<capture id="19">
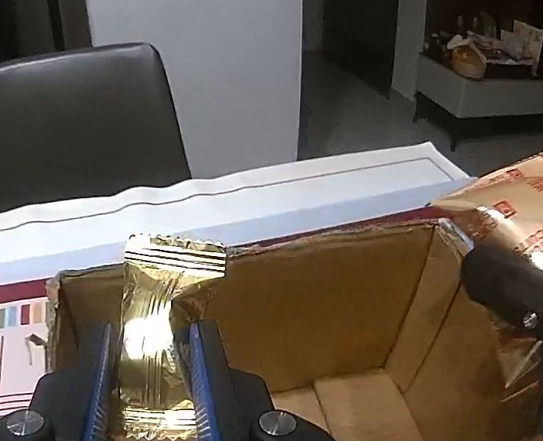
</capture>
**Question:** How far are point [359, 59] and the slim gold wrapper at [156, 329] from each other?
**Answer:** The distance of point [359, 59] from the slim gold wrapper at [156, 329] is about 128 inches.

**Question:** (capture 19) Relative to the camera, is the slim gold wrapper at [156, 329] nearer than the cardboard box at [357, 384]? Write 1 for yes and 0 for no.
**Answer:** 1

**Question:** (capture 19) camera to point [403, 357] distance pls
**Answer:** The camera is separated from point [403, 357] by 14 inches.

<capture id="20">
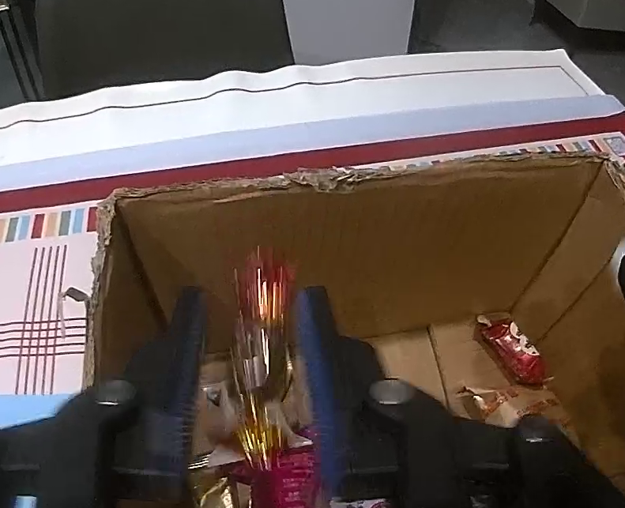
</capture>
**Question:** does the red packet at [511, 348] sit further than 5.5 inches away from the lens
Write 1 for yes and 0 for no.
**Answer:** 1

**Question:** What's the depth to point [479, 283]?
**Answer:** Looking through the camera, point [479, 283] is about 11 inches away.

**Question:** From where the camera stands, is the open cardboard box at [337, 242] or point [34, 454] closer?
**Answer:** Between point [34, 454] and the open cardboard box at [337, 242], the nearer to the camera turns out to be point [34, 454].

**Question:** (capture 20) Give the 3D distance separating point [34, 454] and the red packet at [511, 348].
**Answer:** The estimated distance from the red packet at [511, 348] to point [34, 454] is 11 inches.

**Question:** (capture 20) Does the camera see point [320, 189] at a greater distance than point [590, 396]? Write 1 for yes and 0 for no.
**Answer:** 0

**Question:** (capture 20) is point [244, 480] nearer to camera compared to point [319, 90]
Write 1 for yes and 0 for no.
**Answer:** 1

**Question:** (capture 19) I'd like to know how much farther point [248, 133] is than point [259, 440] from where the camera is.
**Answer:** The camera's distance to point [248, 133] is greater than its distance to point [259, 440] by 54 inches.

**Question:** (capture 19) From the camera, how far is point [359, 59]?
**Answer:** The distance from the camera to point [359, 59] is 123 inches.

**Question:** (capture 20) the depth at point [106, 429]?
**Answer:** Relative to the camera, point [106, 429] sits at a depth of 3 inches.

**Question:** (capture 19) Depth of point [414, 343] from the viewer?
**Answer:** Point [414, 343] is at a depth of 13 inches.

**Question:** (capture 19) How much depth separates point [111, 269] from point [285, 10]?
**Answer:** Point [285, 10] sits deeper in the scene than point [111, 269], by 40 inches.

